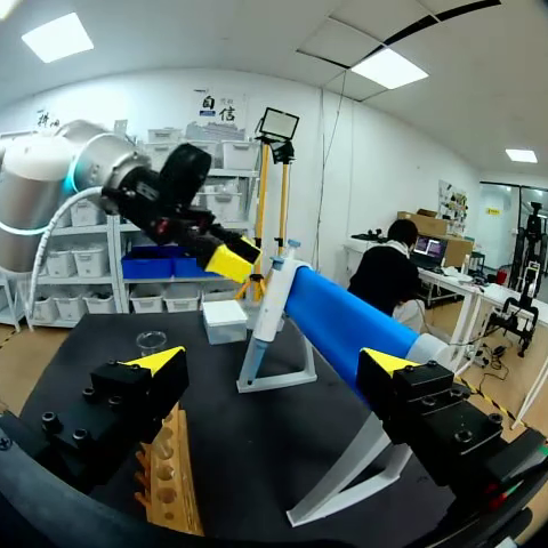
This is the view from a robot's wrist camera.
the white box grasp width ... 10.9 centimetres
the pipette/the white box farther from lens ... the white box
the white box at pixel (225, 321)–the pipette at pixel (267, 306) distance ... 29.5 centimetres
